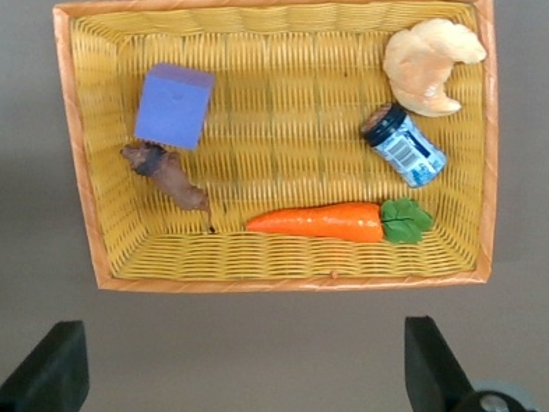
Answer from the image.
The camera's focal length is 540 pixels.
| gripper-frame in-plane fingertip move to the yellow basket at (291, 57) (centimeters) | right by 2.2, then up by 8.7 |
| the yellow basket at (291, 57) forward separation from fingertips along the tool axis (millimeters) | 396 |
